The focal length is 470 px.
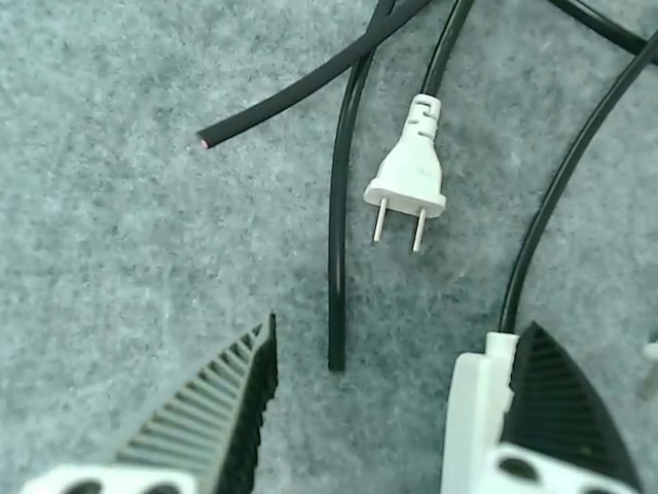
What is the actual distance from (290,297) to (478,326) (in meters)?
0.06

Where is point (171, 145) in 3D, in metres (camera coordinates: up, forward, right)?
(0.029, 0.140, -0.044)

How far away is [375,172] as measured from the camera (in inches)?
5.74

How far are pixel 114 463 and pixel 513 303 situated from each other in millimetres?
118

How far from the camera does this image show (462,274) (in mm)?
149

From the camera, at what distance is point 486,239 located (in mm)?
149

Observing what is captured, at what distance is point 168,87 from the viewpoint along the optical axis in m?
0.14

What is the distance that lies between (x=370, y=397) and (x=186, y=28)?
12.7cm

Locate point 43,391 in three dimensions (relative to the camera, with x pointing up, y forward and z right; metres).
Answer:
(-0.044, 0.141, -0.083)

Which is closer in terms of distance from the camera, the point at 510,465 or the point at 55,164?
the point at 510,465

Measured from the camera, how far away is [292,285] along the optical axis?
5.68 inches

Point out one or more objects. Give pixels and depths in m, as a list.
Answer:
- loose plug [408, 178]: 0.135 m

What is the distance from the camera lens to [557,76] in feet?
0.49

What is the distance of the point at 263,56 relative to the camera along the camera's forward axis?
0.14m

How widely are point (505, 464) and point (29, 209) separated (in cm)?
13.8

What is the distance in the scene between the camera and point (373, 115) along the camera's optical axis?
5.74 inches
